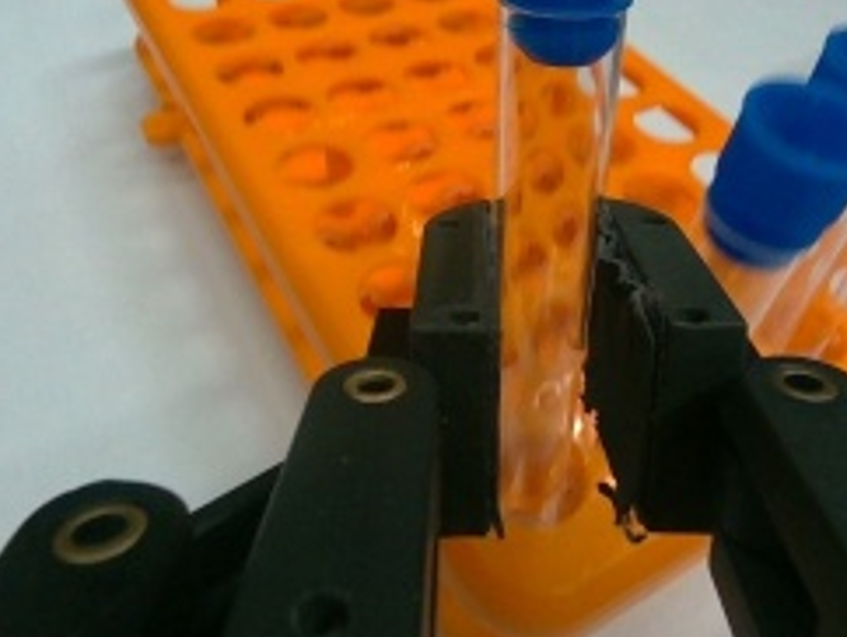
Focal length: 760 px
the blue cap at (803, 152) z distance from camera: 8.7 cm.
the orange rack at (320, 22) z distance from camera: 23.2 cm.
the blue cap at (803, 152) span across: 1.5 cm.
